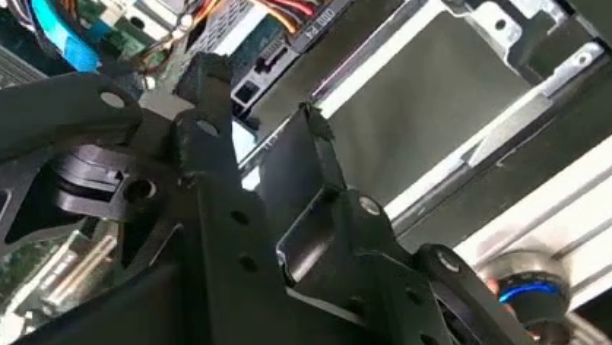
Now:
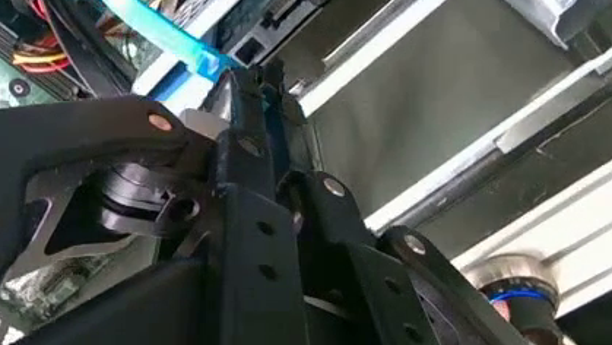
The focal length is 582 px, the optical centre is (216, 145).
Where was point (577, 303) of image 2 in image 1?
[591, 294]
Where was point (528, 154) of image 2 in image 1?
[492, 166]
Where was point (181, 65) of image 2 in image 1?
hidden
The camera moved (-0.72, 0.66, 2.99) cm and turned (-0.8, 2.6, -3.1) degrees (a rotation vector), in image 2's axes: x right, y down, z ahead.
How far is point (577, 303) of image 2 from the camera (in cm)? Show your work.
Match in image 1: (591, 294)
Lens distortion: small
Without the rotation = (591, 294) rotated by (0.8, -2.6, 3.1) degrees = (545, 300)
Disparity in x = 545 - 577 = -32 px
Pixels from centre = 545 - 216 = 329 px
Depth = (focal length * move right - pixels from centre * move ahead) / disparity = (582 * (-0.72) - 329 * 2.99) / (-32) = (-419.04 - 983.71) / (-32) = -1402.75 / (-32) = 43.8 cm
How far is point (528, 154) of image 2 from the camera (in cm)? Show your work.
Match in image 1: (492, 166)
Lens distortion: small
Without the rotation = (492, 166) rotated by (0.8, -2.6, 3.1) degrees = (459, 171)
Disparity in x = 459 - 528 = -69 px
Pixels from centre = 459 - 216 = 243 px
Depth = (focal length * move right - pixels from centre * move ahead) / disparity = (582 * (-0.72) - 243 * 2.99) / (-69) = (-419.04 - 726.57) / (-69) = -1145.61 / (-69) = 16.6 cm
